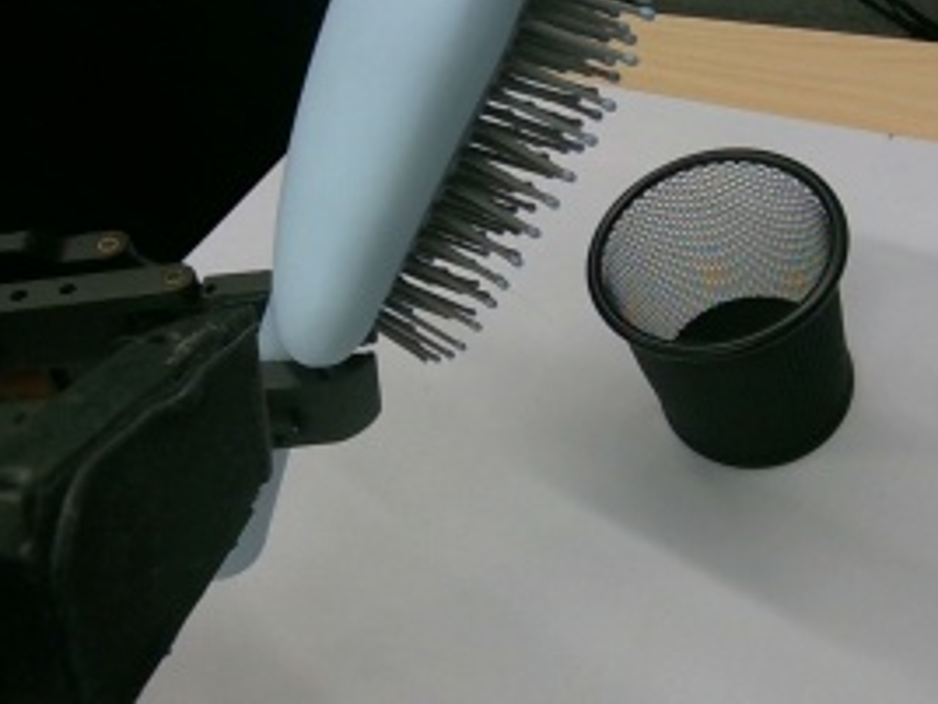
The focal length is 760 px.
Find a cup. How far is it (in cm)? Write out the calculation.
Location: (719, 246)
Edges: (712, 153), (727, 464)
Apparent size = √((727 - 712)² + (464 - 153)²) = 311 px
True size ≈ 12.5 cm
Depth = focal length × true size / apparent size = 760 × 12.5 / 311 = 30.5 cm
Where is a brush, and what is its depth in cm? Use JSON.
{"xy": [428, 106], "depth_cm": 11.7}
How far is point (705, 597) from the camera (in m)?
0.289
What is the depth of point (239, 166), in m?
1.311
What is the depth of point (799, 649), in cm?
26.8
